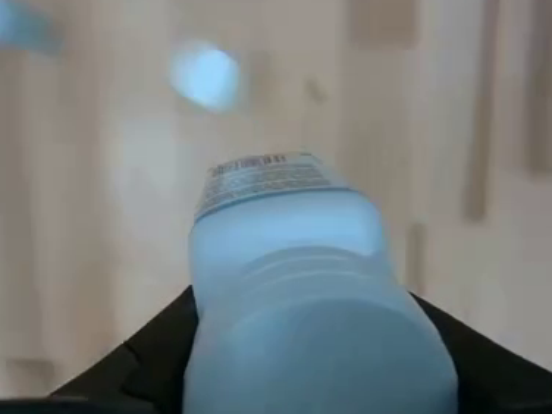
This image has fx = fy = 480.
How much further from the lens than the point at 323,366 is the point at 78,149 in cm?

21.1 cm

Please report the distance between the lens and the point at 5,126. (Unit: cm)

27.7 cm

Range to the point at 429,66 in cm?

27.3 cm

